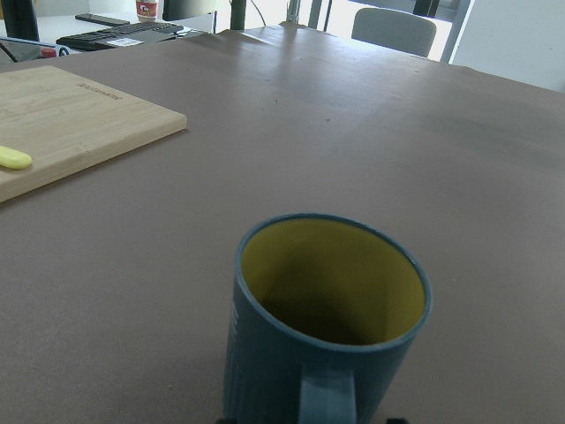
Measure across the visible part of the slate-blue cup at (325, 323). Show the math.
True size ≈ 7.1 cm
Endpoints: (231, 314), (416, 332)
Size in pixels = √((416 - 231)² + (332 - 314)²) = 186 px
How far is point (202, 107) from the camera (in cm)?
57.5
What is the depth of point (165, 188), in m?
0.381
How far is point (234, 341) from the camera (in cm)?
17.0
